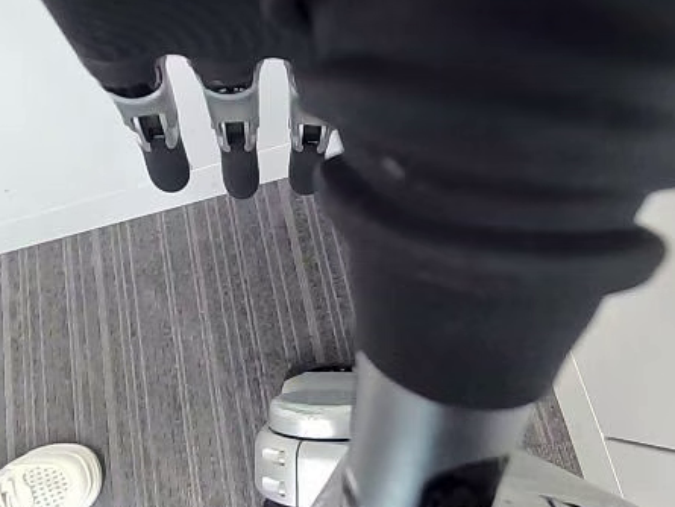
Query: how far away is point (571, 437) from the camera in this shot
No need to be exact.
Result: Depth: 54 cm.
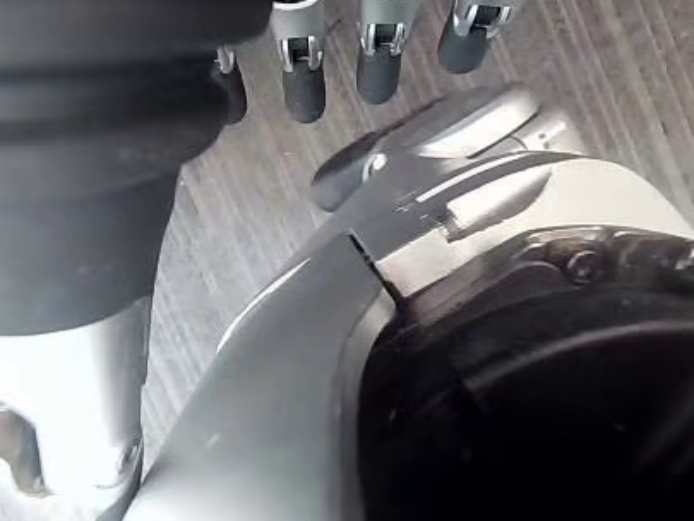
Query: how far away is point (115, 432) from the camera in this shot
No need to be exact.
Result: Depth: 8 cm.
